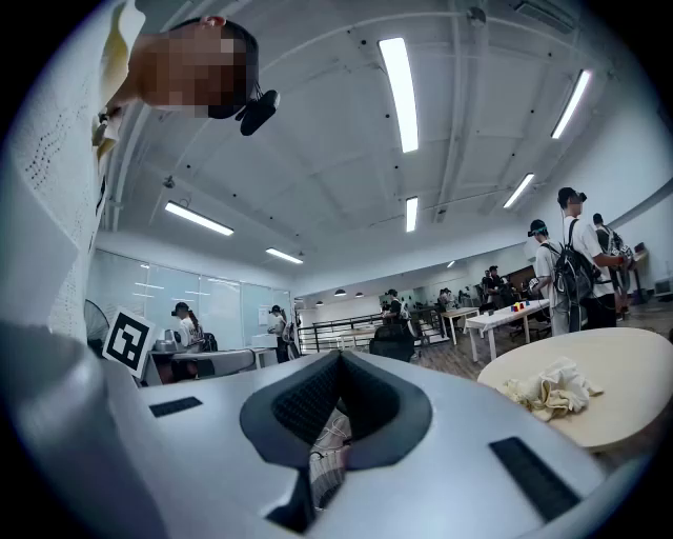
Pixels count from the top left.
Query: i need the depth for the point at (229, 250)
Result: About 436 cm.
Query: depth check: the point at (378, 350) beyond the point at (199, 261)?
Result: No.
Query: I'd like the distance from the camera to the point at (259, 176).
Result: It's about 297 cm away.
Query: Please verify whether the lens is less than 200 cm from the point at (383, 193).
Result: No.
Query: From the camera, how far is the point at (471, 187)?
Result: Around 336 cm.
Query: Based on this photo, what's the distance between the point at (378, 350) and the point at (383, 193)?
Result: Somewhere around 385 cm.
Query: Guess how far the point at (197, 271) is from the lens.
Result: Looks like 327 cm.
